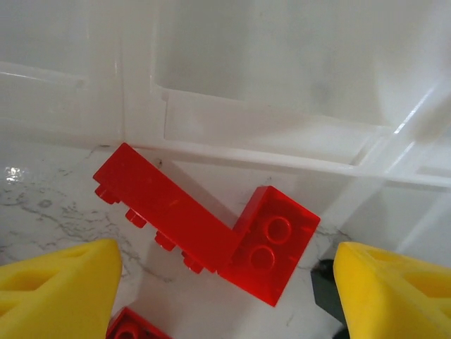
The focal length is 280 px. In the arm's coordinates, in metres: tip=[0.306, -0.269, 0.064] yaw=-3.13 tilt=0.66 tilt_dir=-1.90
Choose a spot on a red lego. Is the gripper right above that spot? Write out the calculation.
Red lego: pixel (275, 227)
Where the gripper would land: (215, 243)
Offset right in the picture ≈ 0.031 m
Offset up in the picture ≈ 0.005 m
Picture right, in the arm's axes = (cos(yaw), sin(yaw)) = (cos(-3.13), sin(-3.13)) = (-1.000, -0.012)
Picture up, in the arm's axes = (-sin(yaw), cos(yaw)) = (0.012, -1.000)
Move = offset right × picture right + offset up × picture up = 0.031 × (-1.000, -0.012) + 0.005 × (0.012, -1.000) = (-0.031, -0.005) m
Target = tip + move = (0.306, -0.269) + (-0.031, -0.005) = (0.275, -0.274) m
Distance to move = √((-0.031)² + (-0.005)²) = 0.031 m
Lined up (within 0.02 m)? 0.031 ≥ 0.02, so no
